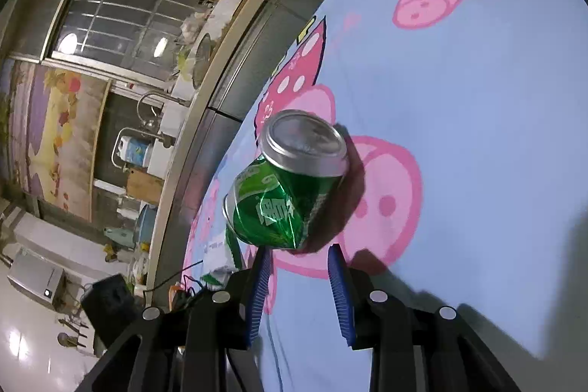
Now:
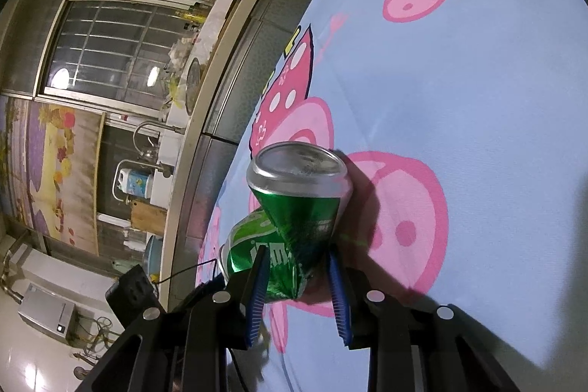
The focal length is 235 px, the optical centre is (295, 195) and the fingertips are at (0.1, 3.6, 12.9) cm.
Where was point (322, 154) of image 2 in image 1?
[329, 132]
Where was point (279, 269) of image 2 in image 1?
[280, 224]
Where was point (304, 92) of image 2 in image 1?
[312, 79]
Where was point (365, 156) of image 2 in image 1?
[360, 139]
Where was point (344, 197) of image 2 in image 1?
[341, 176]
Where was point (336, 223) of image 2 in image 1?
[331, 196]
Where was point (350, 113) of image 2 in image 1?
[352, 103]
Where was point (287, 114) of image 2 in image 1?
[294, 97]
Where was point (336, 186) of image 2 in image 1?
[337, 167]
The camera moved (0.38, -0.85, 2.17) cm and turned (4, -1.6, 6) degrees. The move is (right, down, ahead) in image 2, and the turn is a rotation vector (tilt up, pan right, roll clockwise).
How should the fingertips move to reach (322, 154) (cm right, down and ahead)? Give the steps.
In image 1: (329, 132)
Lens distortion: small
Without the rotation = (329, 132) rotated by (-4, 1.6, -6) degrees = (329, 146)
Shift in y = 146 - 154 = -8 px, too small to triangulate
Depth: about 13.1 cm
Right of the camera = (x - centre x) * depth / focal length = (322 - 295) * 13.1 / 235 = 1.5 cm
Down from the camera = (y - centre y) * depth / focal length = (154 - 195) * 13.1 / 235 = -2.3 cm
From the fingertips = (right, down, depth) - fingertips = (1.5, -2.3, 13.1) - (0.1, 3.6, 12.9) = (1.4, -5.9, 0.2) cm
Would closing now pinch that exact spot? no
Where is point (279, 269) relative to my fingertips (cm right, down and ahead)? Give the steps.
In image 1: (280, 224)
Lens distortion: too large to triangulate
Depth: about 12.1 cm
Right of the camera = (x - centre x) * depth / focal length = (279 - 295) * 12.1 / 235 = -0.8 cm
Down from the camera = (y - centre y) * depth / focal length = (269 - 195) * 12.1 / 235 = 3.8 cm
From the fingertips = (right, down, depth) - fingertips = (-0.8, 3.8, 12.1) - (0.1, 3.6, 12.9) = (-0.9, 0.2, -0.8) cm
Would closing now pinch that exact spot? yes
